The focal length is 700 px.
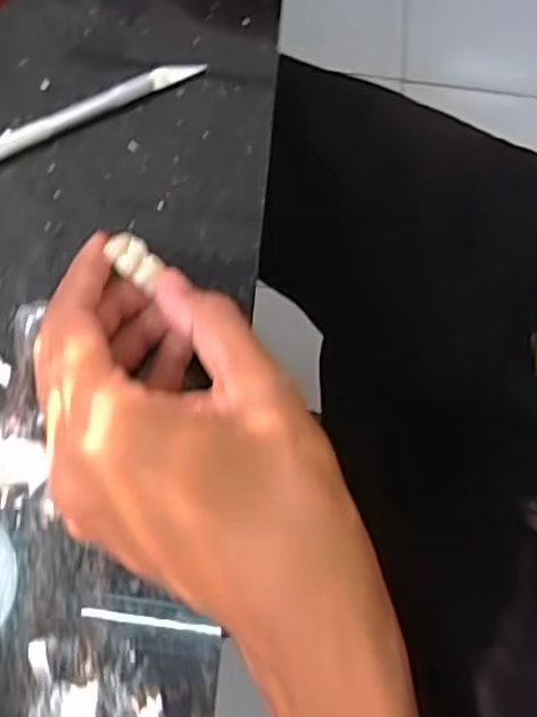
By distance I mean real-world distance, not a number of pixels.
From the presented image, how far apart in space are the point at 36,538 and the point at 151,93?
0.612ft

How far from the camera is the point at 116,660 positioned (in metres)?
0.25

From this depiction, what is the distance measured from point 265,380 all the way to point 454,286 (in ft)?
1.18

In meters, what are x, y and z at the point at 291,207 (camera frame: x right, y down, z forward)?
(0.018, -0.122, 0.557)

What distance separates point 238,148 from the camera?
0.965 ft

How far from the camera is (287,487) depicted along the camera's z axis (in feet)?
0.70

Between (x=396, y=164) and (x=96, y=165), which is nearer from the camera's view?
(x=96, y=165)

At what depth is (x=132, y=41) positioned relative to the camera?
29.7 centimetres

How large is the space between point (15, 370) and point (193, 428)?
0.09 meters

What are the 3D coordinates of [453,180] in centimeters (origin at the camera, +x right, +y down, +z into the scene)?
(14.6, -14.5, 57.1)

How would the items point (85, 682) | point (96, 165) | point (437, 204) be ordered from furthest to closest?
point (437, 204), point (96, 165), point (85, 682)

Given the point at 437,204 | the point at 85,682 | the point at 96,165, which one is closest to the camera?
the point at 85,682

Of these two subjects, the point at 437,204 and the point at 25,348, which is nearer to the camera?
the point at 25,348

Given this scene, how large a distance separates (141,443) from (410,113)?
48.5cm

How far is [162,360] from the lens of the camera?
10.36 inches

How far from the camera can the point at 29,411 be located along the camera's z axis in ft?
0.85

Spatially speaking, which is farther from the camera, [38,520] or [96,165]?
[96,165]

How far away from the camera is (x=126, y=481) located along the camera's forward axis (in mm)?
201

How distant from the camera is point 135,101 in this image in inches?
11.37

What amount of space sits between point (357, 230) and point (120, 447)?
0.40 metres

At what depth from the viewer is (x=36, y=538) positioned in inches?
9.96

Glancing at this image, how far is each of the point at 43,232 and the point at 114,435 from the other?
0.12 meters

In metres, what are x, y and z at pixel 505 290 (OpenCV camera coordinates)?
(0.173, -0.054, 0.545)
